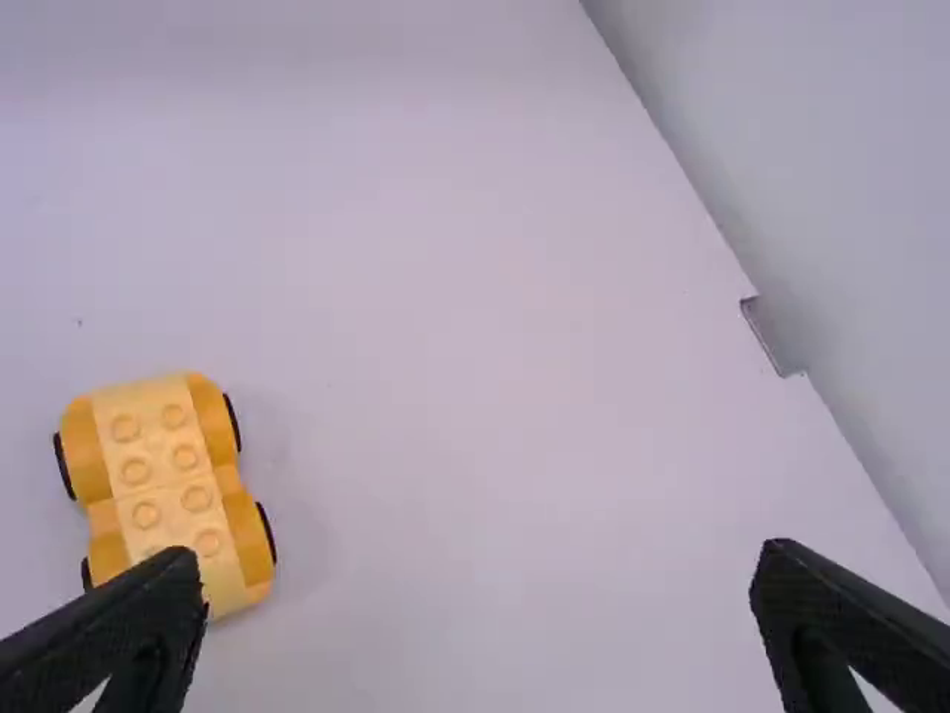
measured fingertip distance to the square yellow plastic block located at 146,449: 16.1cm.
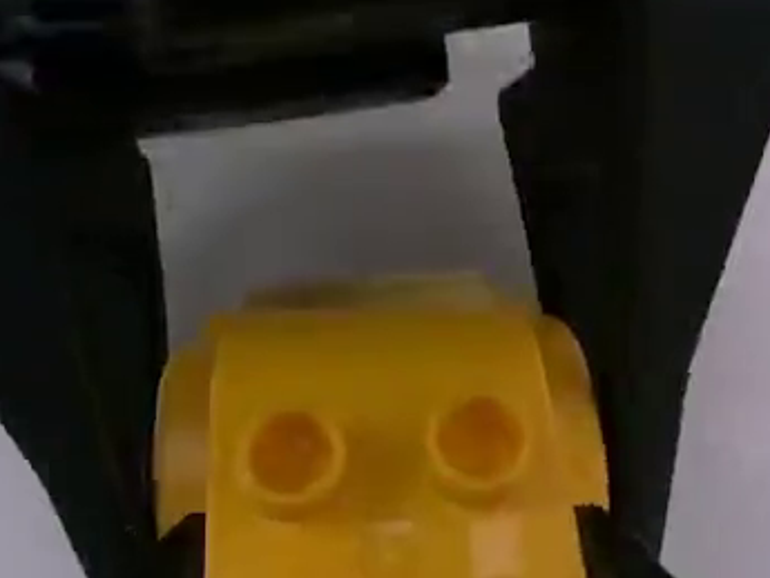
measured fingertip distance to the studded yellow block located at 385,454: 2.2cm.
